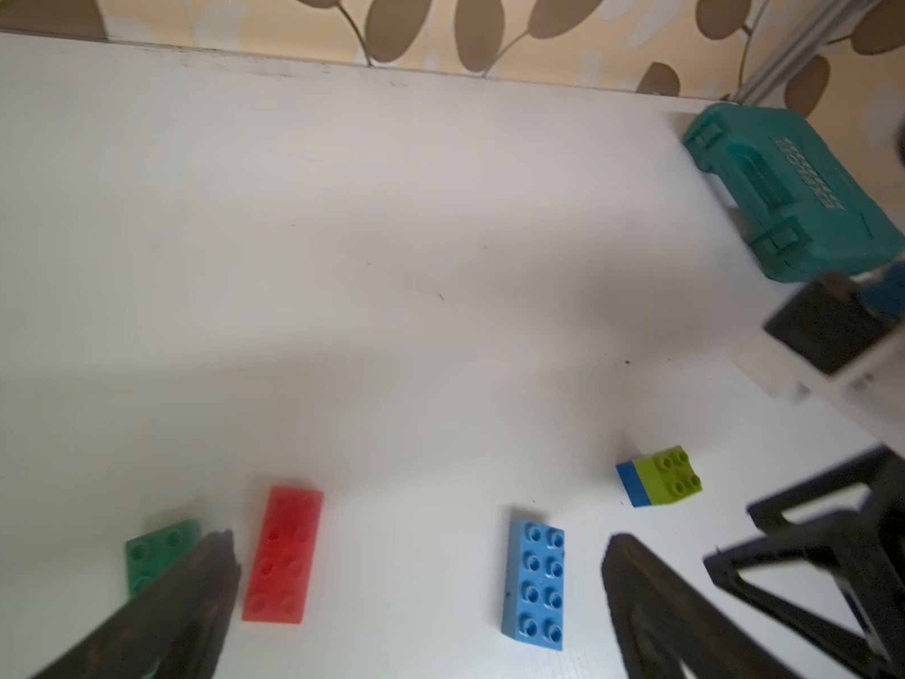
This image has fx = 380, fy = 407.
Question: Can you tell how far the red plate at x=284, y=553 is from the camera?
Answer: roughly 214mm

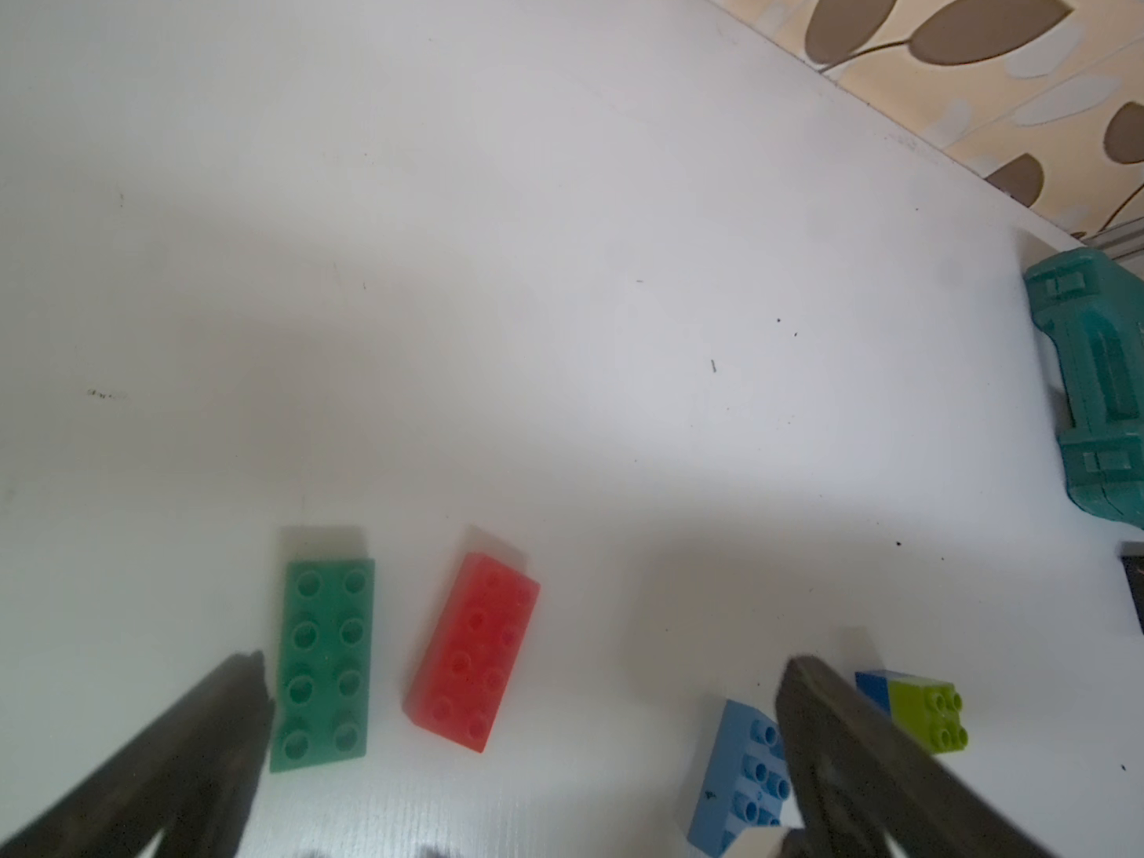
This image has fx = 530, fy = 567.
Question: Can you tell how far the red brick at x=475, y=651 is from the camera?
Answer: roughly 210mm

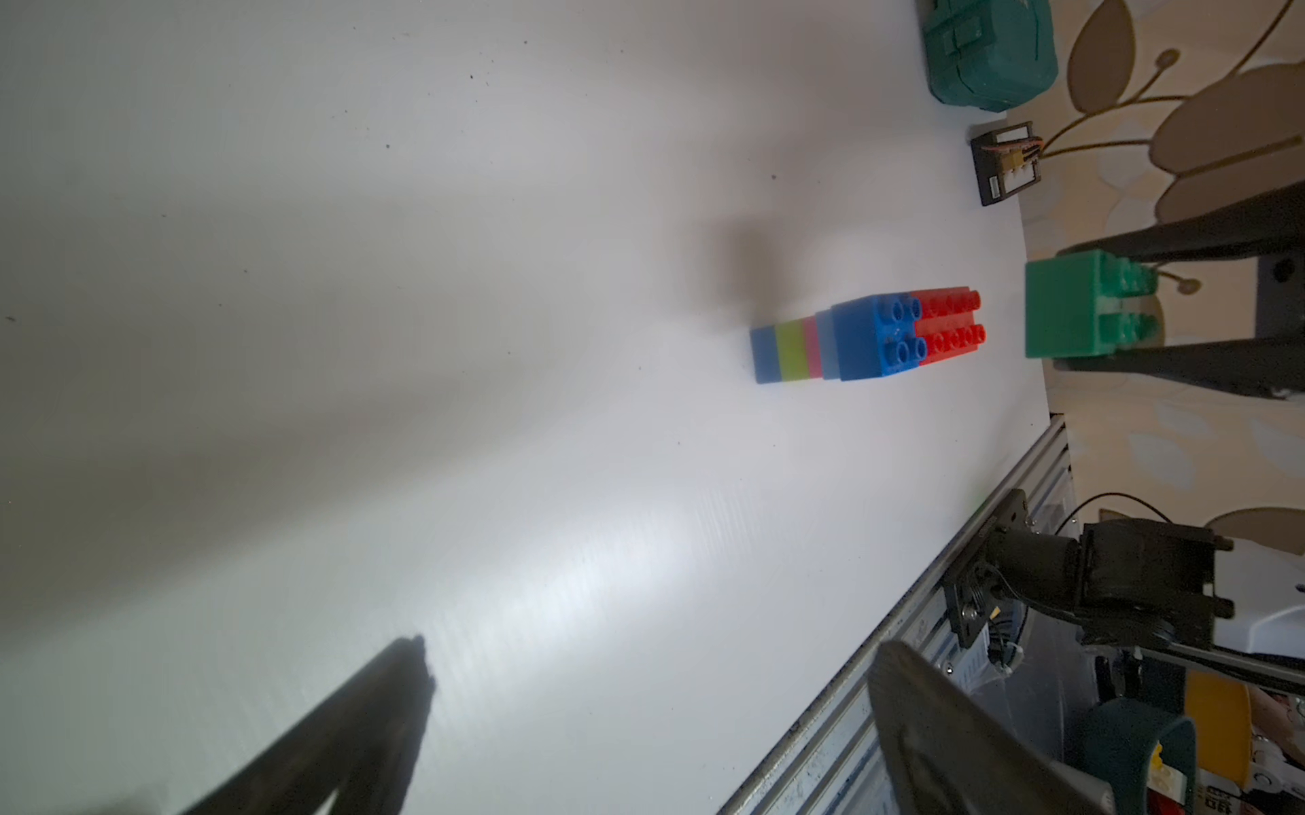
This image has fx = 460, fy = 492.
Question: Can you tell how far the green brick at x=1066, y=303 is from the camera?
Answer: roughly 158mm

